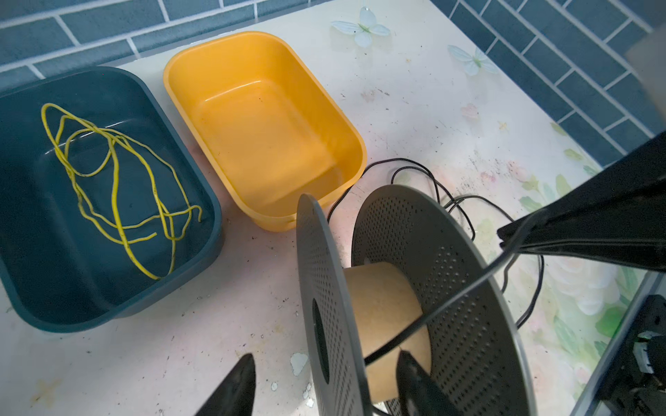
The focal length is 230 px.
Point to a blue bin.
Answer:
(43, 216)

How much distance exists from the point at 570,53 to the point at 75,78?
778 millimetres

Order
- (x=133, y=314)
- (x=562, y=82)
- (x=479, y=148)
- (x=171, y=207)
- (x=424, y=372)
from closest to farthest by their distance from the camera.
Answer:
(x=424, y=372) < (x=133, y=314) < (x=171, y=207) < (x=479, y=148) < (x=562, y=82)

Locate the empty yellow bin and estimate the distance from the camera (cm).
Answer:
(266, 137), 33.4 cm

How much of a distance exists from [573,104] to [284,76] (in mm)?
584

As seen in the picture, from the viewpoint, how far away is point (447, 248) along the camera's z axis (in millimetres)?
121

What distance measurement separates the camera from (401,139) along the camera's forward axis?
0.380m

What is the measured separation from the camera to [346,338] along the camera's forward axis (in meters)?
0.090

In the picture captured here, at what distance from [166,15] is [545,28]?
685mm

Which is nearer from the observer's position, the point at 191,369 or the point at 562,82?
the point at 191,369

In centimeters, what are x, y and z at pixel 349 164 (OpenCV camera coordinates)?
(3.3, -7.7, 30.9)

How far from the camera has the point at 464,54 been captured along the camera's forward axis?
19.04 inches

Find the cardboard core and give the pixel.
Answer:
(382,299)

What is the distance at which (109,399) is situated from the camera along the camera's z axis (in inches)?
8.63

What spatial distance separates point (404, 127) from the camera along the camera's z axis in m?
0.390

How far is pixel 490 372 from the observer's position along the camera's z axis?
0.329 feet

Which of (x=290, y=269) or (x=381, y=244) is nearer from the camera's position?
(x=381, y=244)

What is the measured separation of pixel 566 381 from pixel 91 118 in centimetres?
66.7

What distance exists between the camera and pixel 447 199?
35.7cm

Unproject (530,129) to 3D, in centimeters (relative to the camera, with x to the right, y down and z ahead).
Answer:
(39.1, -17.4, 44.1)
